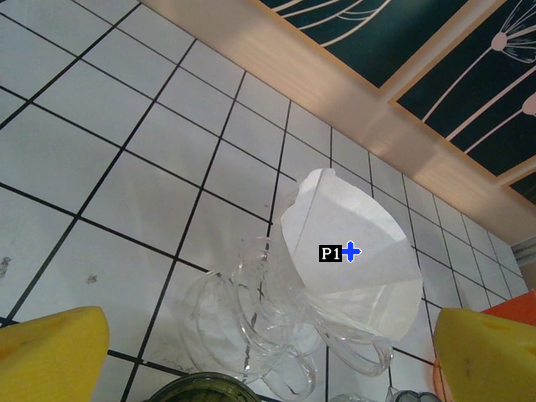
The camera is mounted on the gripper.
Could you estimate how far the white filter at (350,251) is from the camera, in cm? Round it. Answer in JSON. {"value_cm": 24}
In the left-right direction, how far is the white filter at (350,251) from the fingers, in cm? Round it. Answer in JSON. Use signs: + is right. {"right_cm": 6}
